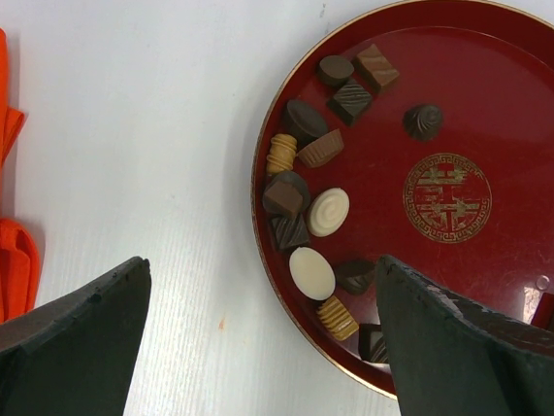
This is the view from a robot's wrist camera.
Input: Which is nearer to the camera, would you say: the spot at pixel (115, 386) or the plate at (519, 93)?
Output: The spot at pixel (115, 386) is in front.
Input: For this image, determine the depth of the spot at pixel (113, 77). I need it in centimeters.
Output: About 32.5 cm from the camera.
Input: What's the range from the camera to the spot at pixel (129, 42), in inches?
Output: It's about 13.0 in away.
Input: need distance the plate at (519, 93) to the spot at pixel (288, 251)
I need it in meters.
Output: Approximately 0.226 m.
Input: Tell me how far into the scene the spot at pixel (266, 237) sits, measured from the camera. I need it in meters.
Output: I'd estimate 0.302 m.
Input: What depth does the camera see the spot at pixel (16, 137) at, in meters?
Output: Depth: 0.313 m.
